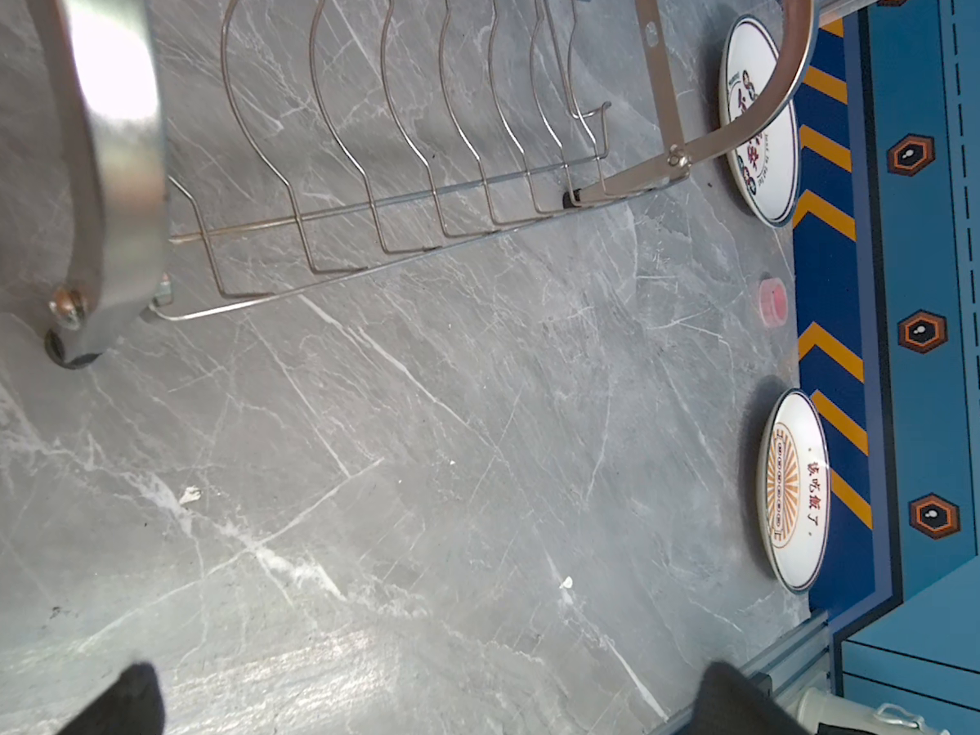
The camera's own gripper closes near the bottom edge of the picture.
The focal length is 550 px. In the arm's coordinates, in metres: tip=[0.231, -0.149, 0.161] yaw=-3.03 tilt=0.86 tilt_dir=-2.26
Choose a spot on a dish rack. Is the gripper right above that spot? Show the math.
Dish rack: at (400, 134)
Spot straight below the gripper: (172, 557)
Gap right in the image: about 0.103 m
Gap up in the image: about 0.190 m
Image right, in the arm's axes = (cos(yaw), sin(yaw)) = (cos(-3.03), sin(-3.03)) = (-0.994, -0.111)
Image up, in the arm's axes = (-sin(yaw), cos(yaw)) = (0.111, -0.994)
Move = gap right * image right + gap up * image up = 0.103 * (-0.994, -0.111) + 0.190 * (0.111, -0.994) = (-0.081, -0.200) m
Target = tip + move = (0.231, -0.149) + (-0.081, -0.200) = (0.150, -0.349) m
Length of the move = sqrt((-0.081)^2 + (-0.200)^2) = 0.216 m
Lined up (within 0.02 m)? 0.216 >= 0.02, so no
